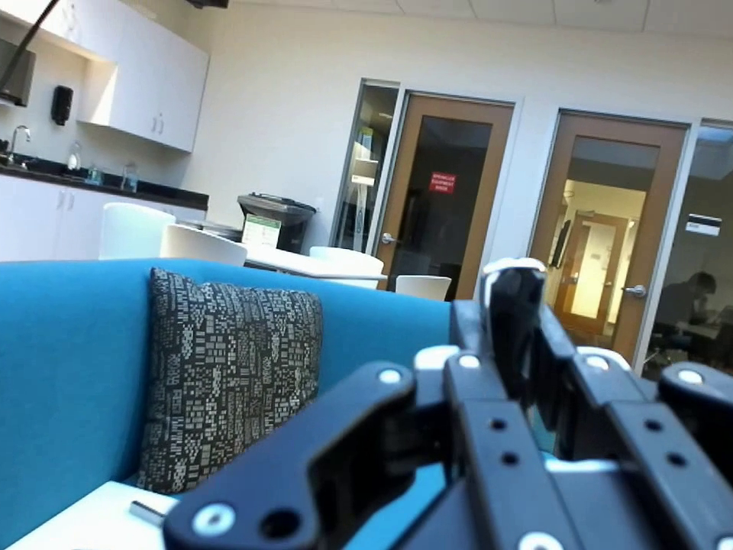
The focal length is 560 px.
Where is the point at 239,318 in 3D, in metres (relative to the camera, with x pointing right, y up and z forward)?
(-0.258, -0.088, 1.160)

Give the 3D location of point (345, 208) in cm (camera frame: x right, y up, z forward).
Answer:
(-20.3, 65.2, 555.3)

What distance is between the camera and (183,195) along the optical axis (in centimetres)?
580.2

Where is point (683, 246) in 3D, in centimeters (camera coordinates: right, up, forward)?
(268.5, 24.3, 461.0)

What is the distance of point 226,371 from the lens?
3.562ft

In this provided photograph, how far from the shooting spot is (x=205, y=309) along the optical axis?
1099mm

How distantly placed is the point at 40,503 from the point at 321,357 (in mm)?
710

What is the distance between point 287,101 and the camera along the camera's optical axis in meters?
5.604

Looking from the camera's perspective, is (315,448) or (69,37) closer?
(315,448)

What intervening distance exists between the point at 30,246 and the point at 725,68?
5.567 metres

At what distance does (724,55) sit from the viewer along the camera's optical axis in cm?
435.2

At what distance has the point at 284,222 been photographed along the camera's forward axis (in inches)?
201.90

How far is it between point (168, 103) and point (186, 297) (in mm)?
4888

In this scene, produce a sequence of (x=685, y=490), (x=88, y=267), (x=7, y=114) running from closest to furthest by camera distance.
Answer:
1. (x=685, y=490)
2. (x=88, y=267)
3. (x=7, y=114)

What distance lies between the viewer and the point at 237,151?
18.941 ft

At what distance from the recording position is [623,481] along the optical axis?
0.089 metres

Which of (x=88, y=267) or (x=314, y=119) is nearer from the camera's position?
(x=88, y=267)

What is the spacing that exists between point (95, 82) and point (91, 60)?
0.188m

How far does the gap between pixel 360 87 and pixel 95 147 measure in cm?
243.2

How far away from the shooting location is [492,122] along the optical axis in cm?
513.6

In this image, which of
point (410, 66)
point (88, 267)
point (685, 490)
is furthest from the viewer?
point (410, 66)

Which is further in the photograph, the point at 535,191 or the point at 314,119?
the point at 314,119

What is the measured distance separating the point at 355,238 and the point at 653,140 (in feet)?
9.192
